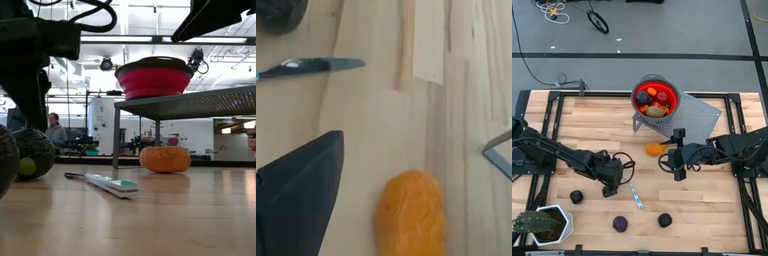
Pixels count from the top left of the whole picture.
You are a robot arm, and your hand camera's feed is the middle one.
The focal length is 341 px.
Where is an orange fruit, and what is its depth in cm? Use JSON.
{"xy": [411, 209], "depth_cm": 27.2}
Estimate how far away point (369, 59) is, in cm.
37.8
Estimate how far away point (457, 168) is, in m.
0.366
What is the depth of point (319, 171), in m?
0.084
